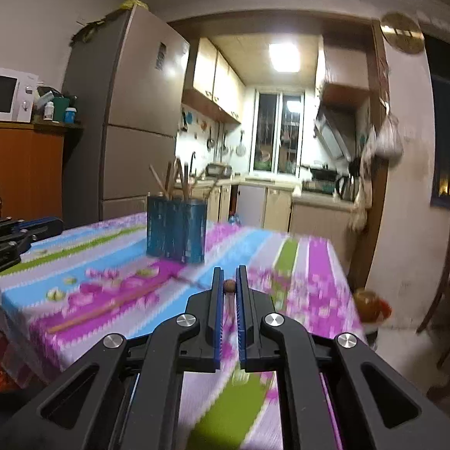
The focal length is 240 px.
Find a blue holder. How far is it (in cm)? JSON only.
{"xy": [176, 224], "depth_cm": 49.2}
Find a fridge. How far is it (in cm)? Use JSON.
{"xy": [126, 75], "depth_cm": 93.8}
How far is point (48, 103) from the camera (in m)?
0.781
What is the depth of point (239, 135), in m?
3.586
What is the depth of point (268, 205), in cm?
313.1
